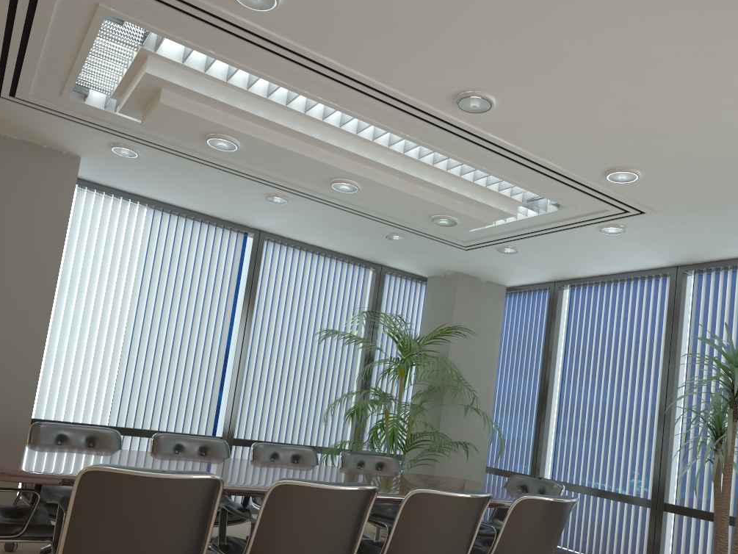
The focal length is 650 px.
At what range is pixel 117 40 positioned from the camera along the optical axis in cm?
372

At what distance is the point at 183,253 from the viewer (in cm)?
676

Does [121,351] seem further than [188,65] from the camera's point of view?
Yes

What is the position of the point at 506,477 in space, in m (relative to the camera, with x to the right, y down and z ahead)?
(1.63, 2.37, 7.50)

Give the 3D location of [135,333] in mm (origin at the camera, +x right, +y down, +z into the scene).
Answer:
(-2317, 566, 6402)

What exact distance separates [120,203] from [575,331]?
5.07 metres

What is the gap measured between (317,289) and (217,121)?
12.0ft

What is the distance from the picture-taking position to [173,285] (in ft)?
21.9

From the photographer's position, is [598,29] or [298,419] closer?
[598,29]

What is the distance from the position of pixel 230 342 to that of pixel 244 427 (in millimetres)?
947

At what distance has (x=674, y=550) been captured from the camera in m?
5.70

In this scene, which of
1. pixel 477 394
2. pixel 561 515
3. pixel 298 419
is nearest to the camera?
pixel 561 515

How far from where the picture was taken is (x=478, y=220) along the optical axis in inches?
205

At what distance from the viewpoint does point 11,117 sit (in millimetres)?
4958

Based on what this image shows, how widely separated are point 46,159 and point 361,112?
2946mm

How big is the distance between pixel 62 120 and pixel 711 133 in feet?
14.1

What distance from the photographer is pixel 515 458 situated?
25.0ft

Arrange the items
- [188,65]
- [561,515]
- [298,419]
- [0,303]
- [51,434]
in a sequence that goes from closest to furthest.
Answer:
1. [188,65]
2. [561,515]
3. [51,434]
4. [0,303]
5. [298,419]

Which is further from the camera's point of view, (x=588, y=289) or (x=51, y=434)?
(x=588, y=289)

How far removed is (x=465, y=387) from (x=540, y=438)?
1.04 meters

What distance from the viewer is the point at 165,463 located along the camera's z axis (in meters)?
3.92

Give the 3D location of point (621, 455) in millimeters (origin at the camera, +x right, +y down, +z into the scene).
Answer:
(2580, 1813, 6460)

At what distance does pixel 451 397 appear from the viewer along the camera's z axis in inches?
296
